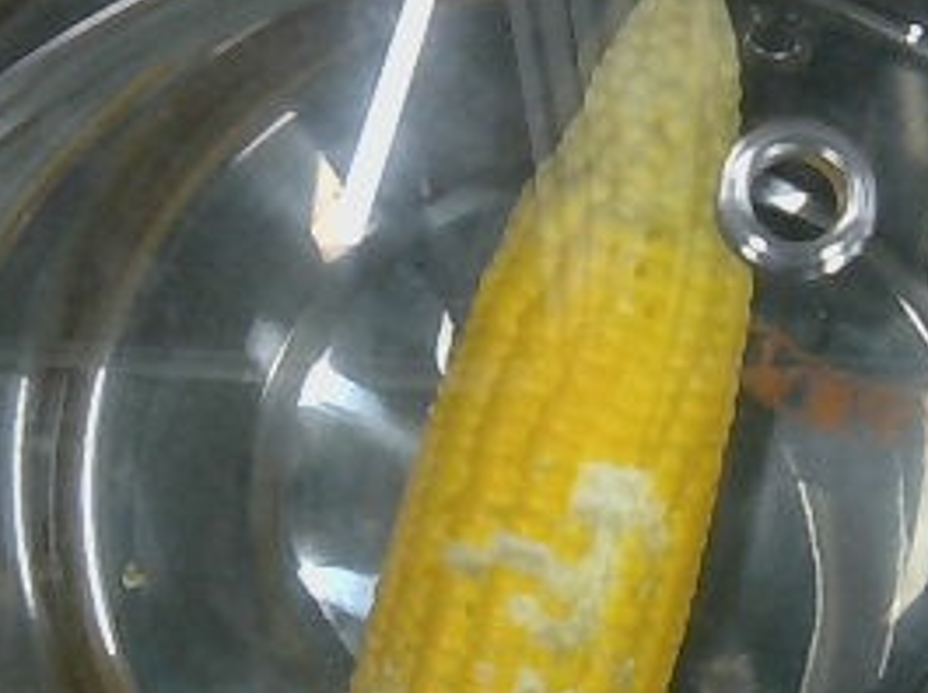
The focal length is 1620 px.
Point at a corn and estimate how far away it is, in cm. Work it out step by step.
Pixel: (541, 565)
Endpoints: (414, 472), (700, 552)
Apparent size = √((700 - 414)² + (552 - 472)²) = 297 px
Actual size ≈ 4.5 cm
Distance = focal length · actual size / apparent size = 1620 · 4.5 / 297 = 24.5 cm
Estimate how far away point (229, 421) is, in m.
0.247
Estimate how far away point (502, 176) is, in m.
0.238
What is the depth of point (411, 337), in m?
0.249
